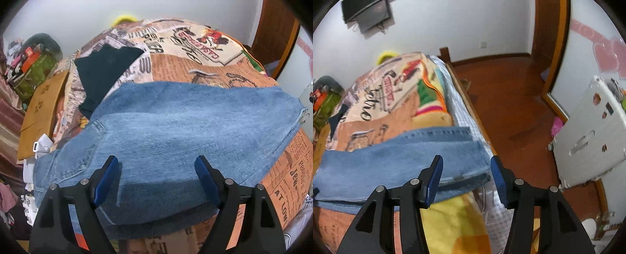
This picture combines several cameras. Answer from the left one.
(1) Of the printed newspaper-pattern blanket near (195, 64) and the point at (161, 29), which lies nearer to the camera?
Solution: the printed newspaper-pattern blanket near (195, 64)
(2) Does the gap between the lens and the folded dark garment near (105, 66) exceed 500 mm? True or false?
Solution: false
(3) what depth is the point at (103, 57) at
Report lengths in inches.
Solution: 15.5 in
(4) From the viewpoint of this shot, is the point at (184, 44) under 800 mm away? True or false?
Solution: true
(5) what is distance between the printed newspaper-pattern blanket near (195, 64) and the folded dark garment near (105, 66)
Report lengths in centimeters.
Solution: 31.1 cm
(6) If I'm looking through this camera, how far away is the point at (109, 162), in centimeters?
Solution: 9.4 cm
